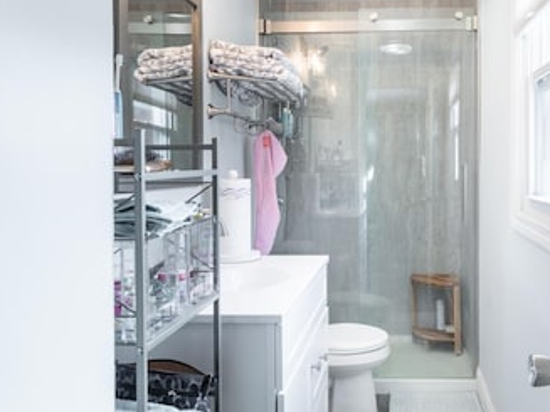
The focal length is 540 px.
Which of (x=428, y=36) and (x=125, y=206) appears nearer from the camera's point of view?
(x=125, y=206)

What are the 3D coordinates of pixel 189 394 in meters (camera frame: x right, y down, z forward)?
(-0.21, 0.48, 1.44)

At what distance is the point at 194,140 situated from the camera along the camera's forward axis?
6.82 feet

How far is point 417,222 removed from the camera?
3.06 meters

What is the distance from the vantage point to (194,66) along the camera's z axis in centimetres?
211

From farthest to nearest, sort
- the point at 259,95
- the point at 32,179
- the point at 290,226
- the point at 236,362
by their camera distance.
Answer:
the point at 290,226 → the point at 259,95 → the point at 236,362 → the point at 32,179

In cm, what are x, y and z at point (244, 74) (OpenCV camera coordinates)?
(-12, -56, 233)

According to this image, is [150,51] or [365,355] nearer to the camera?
[150,51]

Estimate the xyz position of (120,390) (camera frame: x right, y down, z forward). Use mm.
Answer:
(-354, 438, 1377)

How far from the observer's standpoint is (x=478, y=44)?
2.88m

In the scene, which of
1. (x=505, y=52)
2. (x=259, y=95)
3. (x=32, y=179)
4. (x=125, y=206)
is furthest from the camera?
(x=259, y=95)

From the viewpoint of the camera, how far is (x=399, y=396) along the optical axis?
3.01 m

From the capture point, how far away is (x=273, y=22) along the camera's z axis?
3.16 meters

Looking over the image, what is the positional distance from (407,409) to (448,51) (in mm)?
2001

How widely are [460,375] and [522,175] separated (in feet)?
5.00

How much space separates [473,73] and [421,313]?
56.9 inches

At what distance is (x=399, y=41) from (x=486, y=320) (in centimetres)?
162

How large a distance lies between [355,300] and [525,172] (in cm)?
146

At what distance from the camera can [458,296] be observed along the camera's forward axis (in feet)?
9.98

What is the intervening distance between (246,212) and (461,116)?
1448 mm

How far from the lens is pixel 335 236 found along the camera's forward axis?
3.23 metres

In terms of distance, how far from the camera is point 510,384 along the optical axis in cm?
212

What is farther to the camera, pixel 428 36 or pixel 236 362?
pixel 428 36
